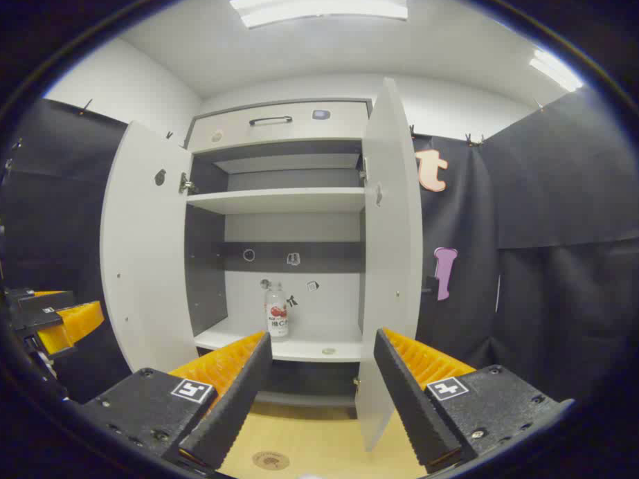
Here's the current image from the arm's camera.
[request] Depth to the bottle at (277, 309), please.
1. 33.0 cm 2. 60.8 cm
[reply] 2
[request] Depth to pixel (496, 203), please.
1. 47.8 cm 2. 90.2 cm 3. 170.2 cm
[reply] 2
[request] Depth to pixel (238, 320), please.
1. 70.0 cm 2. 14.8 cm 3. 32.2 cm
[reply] 1
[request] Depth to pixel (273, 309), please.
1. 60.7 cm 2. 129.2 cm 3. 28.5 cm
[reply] 1
